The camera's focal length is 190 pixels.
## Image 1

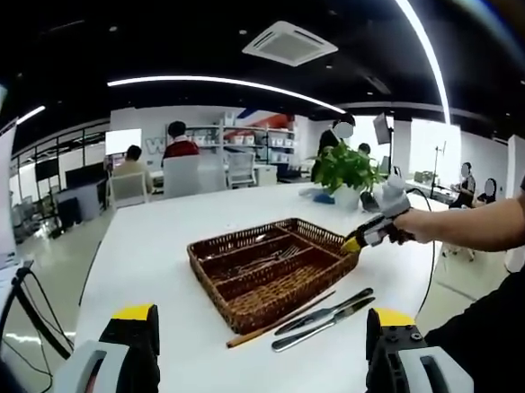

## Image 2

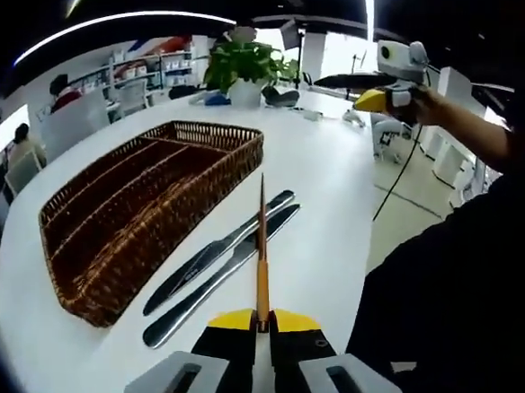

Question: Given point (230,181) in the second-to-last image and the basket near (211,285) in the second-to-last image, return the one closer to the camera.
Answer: the basket near (211,285) in the second-to-last image

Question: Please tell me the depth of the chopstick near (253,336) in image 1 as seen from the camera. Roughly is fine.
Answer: 227 millimetres

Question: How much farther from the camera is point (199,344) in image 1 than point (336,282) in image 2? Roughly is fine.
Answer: 48 millimetres

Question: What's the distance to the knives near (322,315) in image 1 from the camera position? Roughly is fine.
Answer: 266 millimetres

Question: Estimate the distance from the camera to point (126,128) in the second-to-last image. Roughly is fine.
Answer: 3839 millimetres

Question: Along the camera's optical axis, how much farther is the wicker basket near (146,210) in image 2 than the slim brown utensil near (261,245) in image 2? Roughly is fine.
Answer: 35 millimetres

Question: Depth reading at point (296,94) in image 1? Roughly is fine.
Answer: 3843 millimetres

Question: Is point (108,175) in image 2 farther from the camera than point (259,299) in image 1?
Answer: no

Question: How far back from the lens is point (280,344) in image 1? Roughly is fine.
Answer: 213 millimetres

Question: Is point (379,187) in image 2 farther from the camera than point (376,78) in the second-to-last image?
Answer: no

